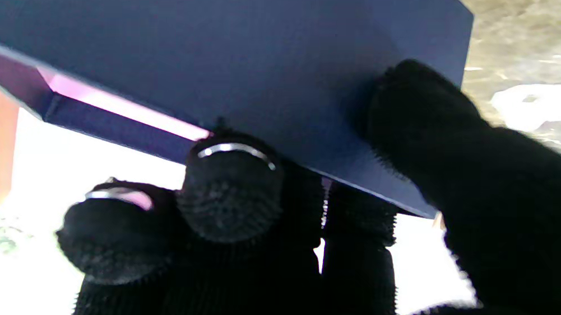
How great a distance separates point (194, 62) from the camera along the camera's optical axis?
2.88 inches

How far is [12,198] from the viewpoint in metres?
0.337

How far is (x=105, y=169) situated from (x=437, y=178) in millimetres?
404

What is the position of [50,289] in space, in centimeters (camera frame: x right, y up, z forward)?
(-27.4, -15.8, 35.2)

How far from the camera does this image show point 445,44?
0.397 ft

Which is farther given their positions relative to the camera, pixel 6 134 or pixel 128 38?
pixel 6 134

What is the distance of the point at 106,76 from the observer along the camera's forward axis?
0.211ft

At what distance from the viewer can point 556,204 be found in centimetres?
4.7

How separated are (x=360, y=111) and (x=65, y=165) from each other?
1.265ft

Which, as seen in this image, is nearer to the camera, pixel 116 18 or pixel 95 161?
pixel 116 18

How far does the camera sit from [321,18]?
92 mm

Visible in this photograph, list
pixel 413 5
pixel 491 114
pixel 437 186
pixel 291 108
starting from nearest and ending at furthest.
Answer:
pixel 437 186, pixel 291 108, pixel 413 5, pixel 491 114

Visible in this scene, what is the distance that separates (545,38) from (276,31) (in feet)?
0.657

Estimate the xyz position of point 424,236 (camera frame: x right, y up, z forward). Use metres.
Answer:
(0.271, -0.150, 0.578)

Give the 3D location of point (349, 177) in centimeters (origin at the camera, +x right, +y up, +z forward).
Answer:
(2.2, -0.7, 9.9)

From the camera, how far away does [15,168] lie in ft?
1.110

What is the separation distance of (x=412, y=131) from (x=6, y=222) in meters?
0.437

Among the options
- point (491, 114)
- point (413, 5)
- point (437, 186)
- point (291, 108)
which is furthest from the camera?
point (491, 114)

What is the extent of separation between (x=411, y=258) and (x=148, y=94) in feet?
1.962

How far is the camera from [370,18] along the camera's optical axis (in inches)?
4.00

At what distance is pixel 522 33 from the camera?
188 mm

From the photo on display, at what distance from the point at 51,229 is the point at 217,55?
1.291 feet

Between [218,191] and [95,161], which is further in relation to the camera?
[95,161]
